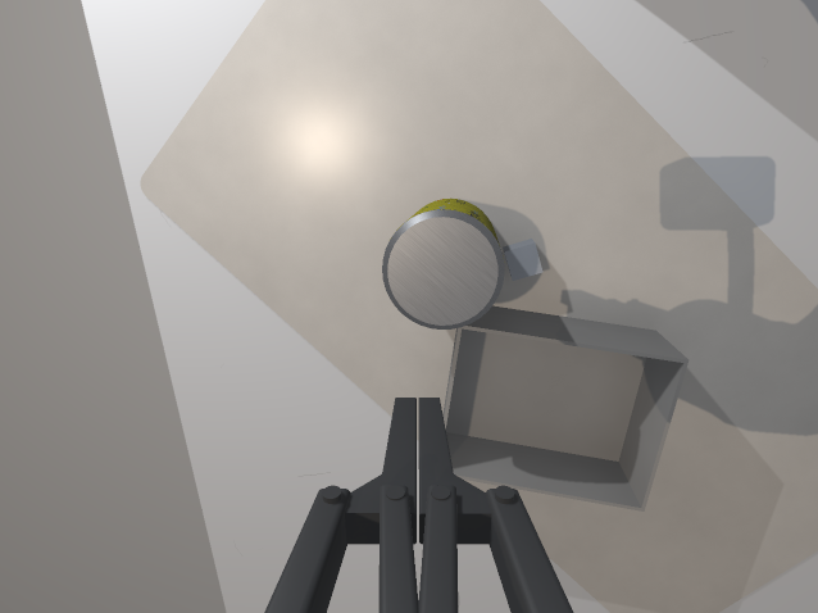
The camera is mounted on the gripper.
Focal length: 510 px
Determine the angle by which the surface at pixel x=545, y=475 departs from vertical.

0 deg

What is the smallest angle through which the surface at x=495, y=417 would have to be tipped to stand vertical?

90 deg

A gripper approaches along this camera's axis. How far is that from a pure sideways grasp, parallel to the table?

73 deg

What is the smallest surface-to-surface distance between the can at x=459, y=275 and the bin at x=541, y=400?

1.0 cm

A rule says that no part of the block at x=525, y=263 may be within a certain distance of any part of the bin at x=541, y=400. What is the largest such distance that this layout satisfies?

2.8 cm

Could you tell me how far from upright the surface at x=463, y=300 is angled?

90 deg

